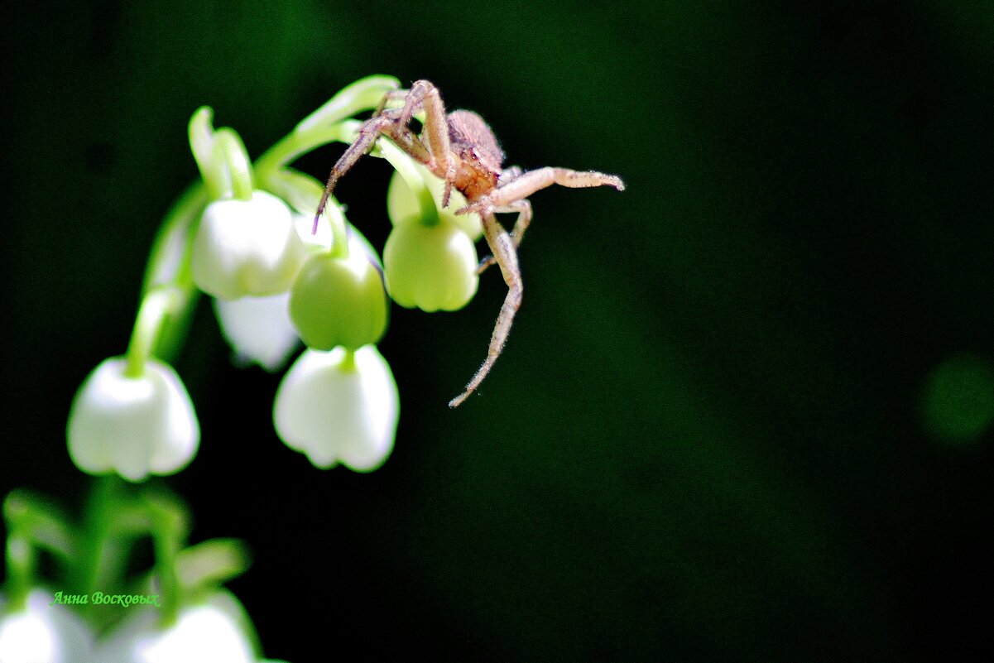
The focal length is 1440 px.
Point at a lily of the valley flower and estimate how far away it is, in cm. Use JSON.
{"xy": [132, 421], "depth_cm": 7.7}
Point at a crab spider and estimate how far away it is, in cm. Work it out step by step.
Location: (473, 179)
Opposite edges: (399, 89), (521, 292)
Apparent size = √((521 - 399)² + (292 - 89)²) = 237 px
Actual size ≈ 1.4 cm
Distance from the camera = focal length · actual size / apparent size = 1440 · 1.4 / 237 = 8.5 cm
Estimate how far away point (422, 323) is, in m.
0.114
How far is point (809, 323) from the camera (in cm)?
11.8
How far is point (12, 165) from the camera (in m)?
0.093
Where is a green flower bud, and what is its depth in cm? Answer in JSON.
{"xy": [339, 301], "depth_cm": 7.3}
